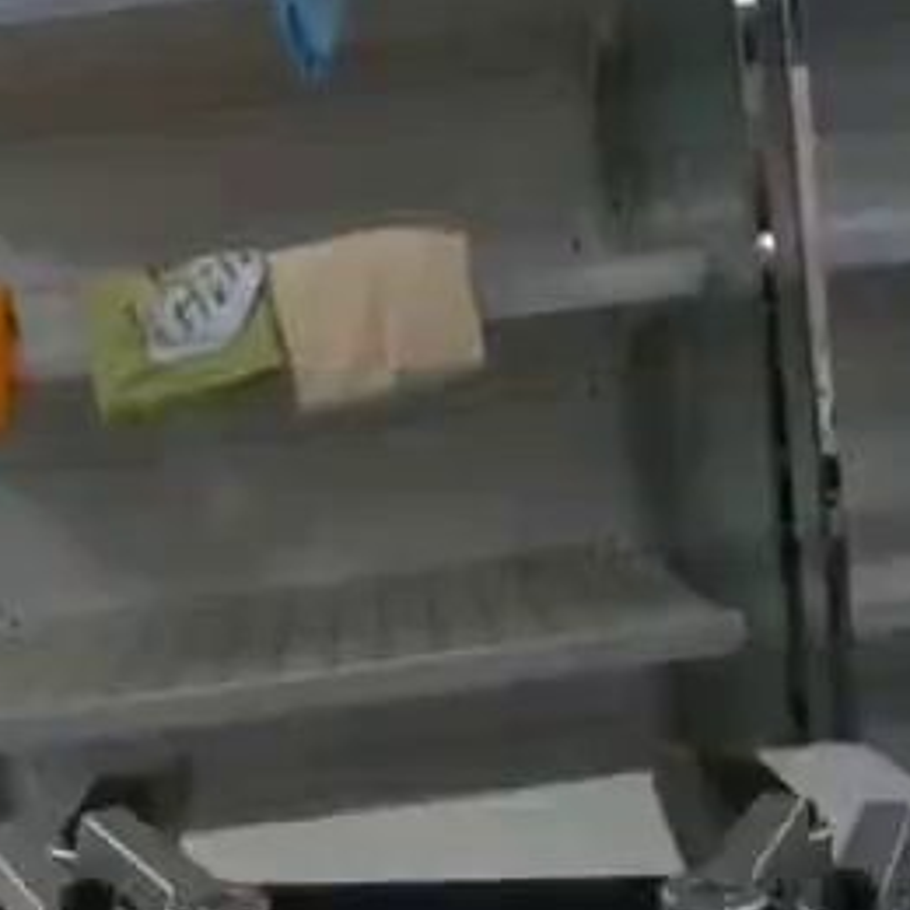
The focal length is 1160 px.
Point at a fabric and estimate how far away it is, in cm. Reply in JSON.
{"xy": [376, 306], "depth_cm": 113.2}
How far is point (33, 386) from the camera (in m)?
1.163
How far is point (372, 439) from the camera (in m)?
1.523
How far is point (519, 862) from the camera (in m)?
0.562
